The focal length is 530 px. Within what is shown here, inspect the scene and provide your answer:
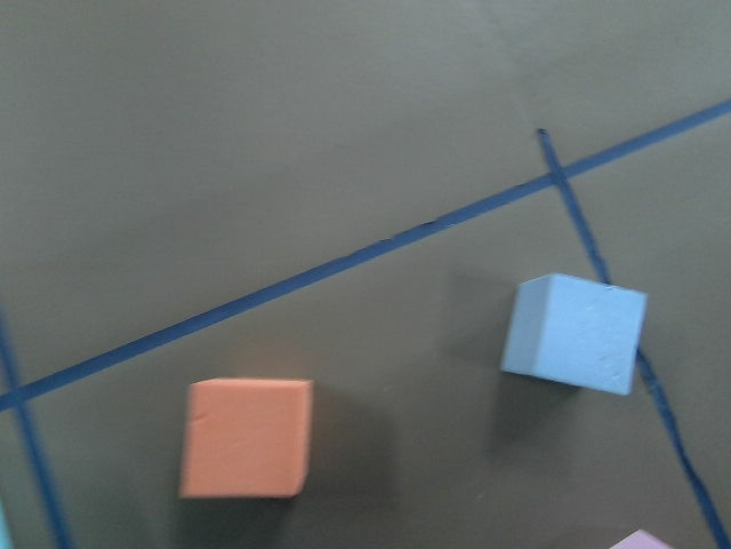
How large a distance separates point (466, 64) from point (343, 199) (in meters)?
0.139

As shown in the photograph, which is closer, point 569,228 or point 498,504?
point 498,504

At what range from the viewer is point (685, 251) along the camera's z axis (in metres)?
0.386

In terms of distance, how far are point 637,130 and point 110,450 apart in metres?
0.436

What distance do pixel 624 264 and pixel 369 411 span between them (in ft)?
0.691

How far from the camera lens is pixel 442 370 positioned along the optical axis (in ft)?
1.202

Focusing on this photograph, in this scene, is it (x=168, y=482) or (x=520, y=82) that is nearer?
(x=168, y=482)

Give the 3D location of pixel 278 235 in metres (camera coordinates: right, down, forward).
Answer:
(-0.061, -0.029, 0.372)

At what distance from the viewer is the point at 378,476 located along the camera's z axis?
0.355 meters

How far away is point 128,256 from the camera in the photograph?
0.365 meters

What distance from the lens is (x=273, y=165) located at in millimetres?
379

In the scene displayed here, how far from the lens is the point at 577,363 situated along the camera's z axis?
0.318m

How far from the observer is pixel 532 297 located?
347 mm

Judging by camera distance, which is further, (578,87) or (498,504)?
(578,87)

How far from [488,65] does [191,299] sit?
0.275 m

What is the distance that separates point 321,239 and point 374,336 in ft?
0.254

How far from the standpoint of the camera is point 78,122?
1.229 feet

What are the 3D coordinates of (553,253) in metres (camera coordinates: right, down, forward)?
(0.135, -0.017, 0.381)

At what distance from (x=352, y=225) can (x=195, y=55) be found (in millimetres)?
169

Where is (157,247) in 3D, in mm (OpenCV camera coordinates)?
(-144, -20, 367)

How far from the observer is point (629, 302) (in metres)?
0.321
